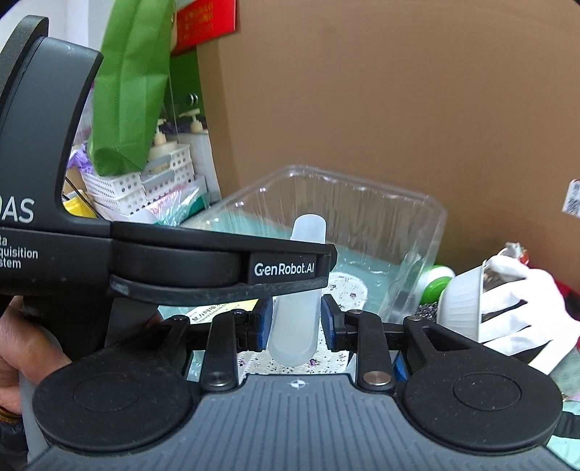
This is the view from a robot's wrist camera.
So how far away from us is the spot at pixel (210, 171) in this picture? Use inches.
Somewhere near 21.5 in.

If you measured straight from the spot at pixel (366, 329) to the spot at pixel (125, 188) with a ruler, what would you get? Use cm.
~50.8 cm

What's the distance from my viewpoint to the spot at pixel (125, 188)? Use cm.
43.2 cm, roughly.

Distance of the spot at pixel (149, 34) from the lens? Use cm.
I'd say 29.7 cm.

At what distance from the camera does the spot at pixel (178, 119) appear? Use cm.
I'd estimate 54.7 cm.

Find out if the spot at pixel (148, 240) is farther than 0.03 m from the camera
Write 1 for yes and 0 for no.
1

